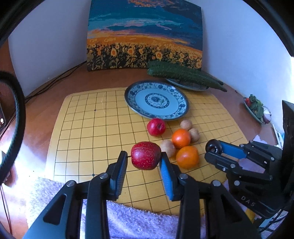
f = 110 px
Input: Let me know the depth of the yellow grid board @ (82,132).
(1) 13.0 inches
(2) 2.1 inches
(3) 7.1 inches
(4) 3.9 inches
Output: (3)
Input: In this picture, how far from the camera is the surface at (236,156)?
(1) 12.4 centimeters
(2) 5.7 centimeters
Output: (1)
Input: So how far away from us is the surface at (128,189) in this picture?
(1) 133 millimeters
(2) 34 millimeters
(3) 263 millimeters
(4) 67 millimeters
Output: (1)
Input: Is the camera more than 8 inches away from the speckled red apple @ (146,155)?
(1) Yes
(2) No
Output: (2)
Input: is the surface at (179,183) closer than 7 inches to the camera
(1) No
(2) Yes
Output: (2)
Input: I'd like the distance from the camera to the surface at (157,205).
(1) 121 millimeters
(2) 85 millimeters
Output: (1)
